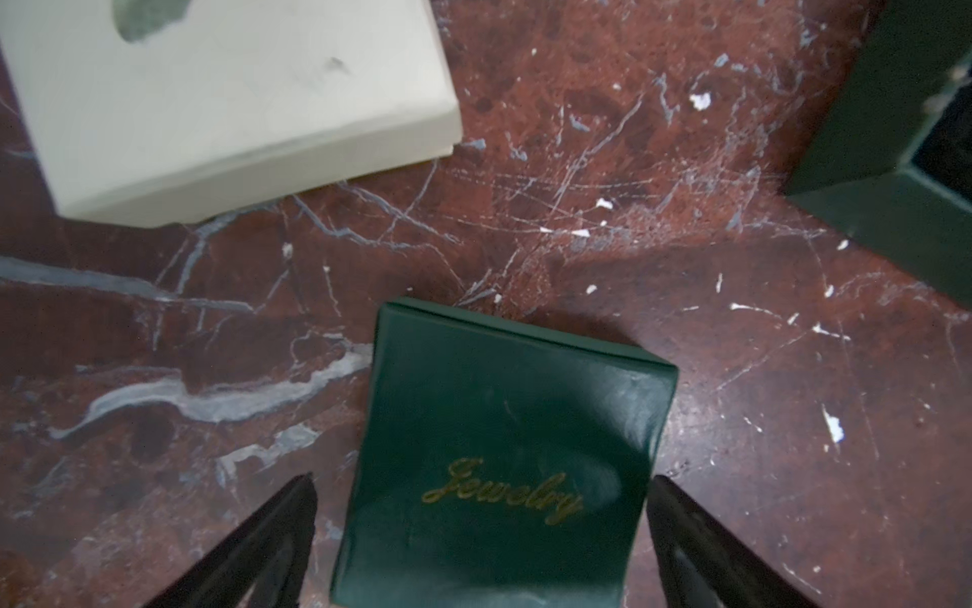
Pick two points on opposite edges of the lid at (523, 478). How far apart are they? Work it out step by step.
True size ≈ 7.9 cm
Endpoints: (360, 450), (645, 500)
Apparent size = sqrt((645 - 360)^2 + (500 - 450)^2) = 289 px
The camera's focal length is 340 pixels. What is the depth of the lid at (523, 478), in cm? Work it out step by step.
Depth = focal length * true size / apparent size = 340 * 7.9 / 289 = 9.3 cm
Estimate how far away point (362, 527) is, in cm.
9.3
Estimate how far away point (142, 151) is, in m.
0.070
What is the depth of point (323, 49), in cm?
6.9
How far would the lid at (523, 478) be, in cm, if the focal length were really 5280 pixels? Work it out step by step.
Depth = focal length * true size / apparent size = 5280 * 7.9 / 289 = 144.3 cm
